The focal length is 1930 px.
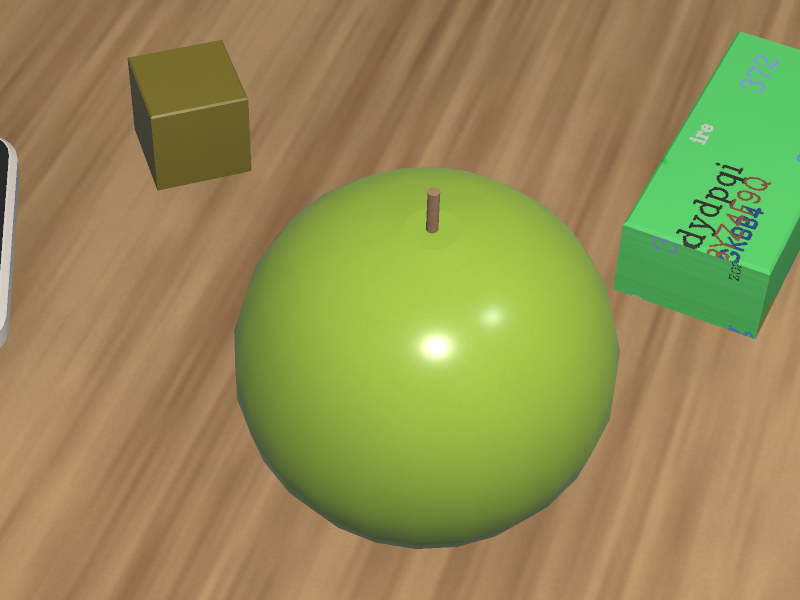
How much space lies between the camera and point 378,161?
513 mm

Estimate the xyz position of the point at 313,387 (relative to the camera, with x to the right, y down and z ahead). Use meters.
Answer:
(-0.017, 0.017, 0.381)

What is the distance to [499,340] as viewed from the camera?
37.6 cm

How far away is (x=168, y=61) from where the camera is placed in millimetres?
500

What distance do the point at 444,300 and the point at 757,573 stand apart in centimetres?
10.3

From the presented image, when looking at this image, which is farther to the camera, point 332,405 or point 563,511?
point 563,511

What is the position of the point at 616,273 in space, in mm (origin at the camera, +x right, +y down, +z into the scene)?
(54, -7, 477)

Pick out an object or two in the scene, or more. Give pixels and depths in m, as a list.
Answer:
- block (190,114): 0.488 m

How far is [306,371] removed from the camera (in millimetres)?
381

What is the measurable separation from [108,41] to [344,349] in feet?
0.659

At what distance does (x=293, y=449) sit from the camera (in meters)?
0.389

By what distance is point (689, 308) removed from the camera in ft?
1.554

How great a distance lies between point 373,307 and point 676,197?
0.122 meters

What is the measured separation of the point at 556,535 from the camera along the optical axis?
0.429 m

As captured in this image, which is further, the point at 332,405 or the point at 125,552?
the point at 125,552

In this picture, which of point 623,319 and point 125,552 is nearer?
point 125,552

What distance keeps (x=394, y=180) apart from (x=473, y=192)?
0.017 meters

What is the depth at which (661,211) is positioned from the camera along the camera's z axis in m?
0.468
